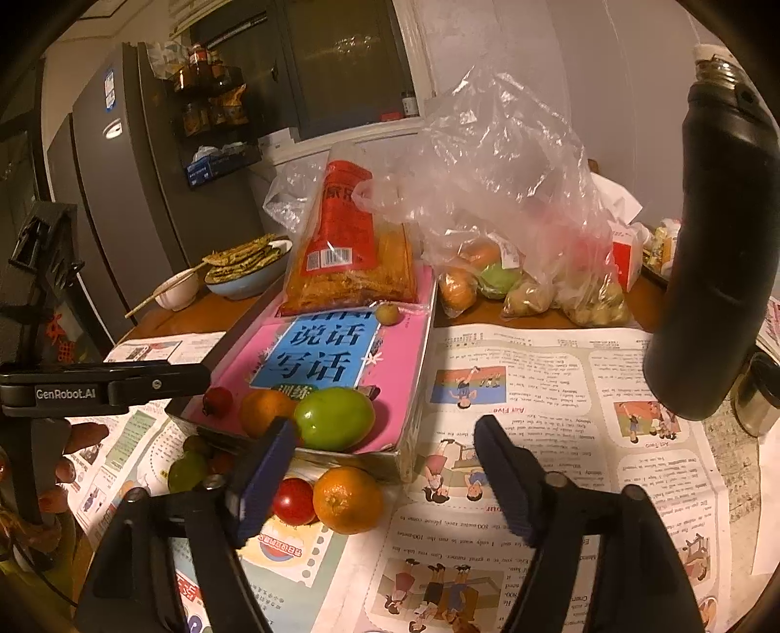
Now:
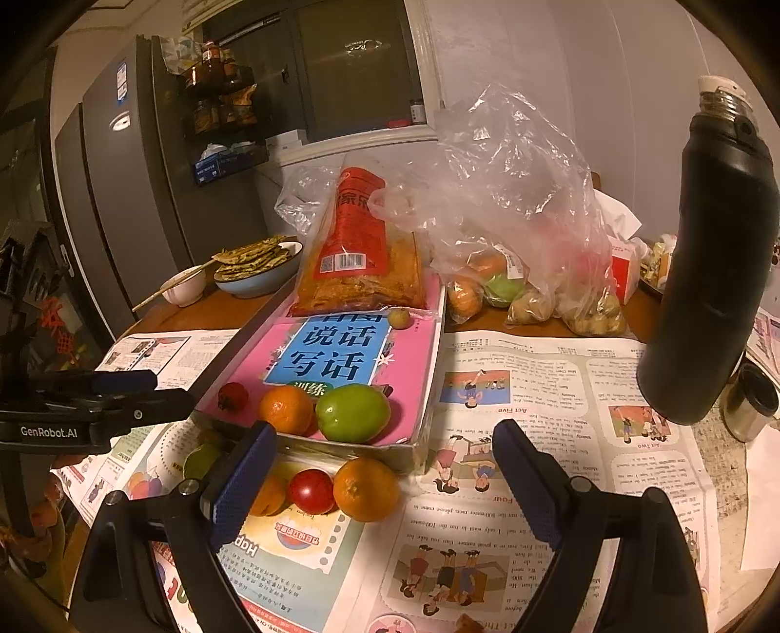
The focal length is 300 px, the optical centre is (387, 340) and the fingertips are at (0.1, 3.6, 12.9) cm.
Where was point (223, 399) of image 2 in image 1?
[207, 405]
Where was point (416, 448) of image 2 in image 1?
[399, 455]
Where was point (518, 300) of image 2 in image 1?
[514, 291]
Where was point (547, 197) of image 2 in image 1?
[540, 179]
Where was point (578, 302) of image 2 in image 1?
[578, 291]
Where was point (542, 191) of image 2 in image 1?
[534, 173]
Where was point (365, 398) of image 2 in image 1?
[346, 401]
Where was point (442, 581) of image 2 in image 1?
[430, 597]
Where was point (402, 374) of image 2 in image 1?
[391, 374]
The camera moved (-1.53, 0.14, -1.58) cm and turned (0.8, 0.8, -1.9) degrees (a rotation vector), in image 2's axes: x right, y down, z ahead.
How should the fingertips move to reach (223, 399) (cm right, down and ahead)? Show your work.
In image 1: (207, 405)
Lens distortion: too large to triangulate
Depth by eye ≈ 23.7 cm
Right of the camera ≈ -14.7 cm
Down from the camera ≈ 5.3 cm
From the fingertips = (right, down, depth) - fingertips = (-14.7, 5.3, 23.7) - (0.1, 3.6, 12.9) = (-14.8, 1.7, 10.8) cm
Between the fingers? no
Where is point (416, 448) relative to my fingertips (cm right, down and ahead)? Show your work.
In image 1: (399, 455)
Lens distortion: small
With the camera's turn undone = (399, 455) rotated by (-0.8, -0.8, 1.9) degrees = (391, 460)
Parallax in x = 391 - 416 = -25 px
Pixels from centre = 391 - 387 = 4 px
Depth = (focal length · move right - pixels from centre · move ahead) / parallax = (300 · (-1.53) - 4 · (-1.58)) / (-25) = (-459 - (-6.32)) / (-25) = -452.68 / (-25) = 18.1 cm
Right of the camera ≈ 1.9 cm
Down from the camera ≈ 6.8 cm
From the fingertips = (right, down, depth) - fingertips = (1.9, 6.8, 18.1) - (0.1, 3.6, 12.9) = (1.8, 3.2, 5.2) cm
Between the fingers? no
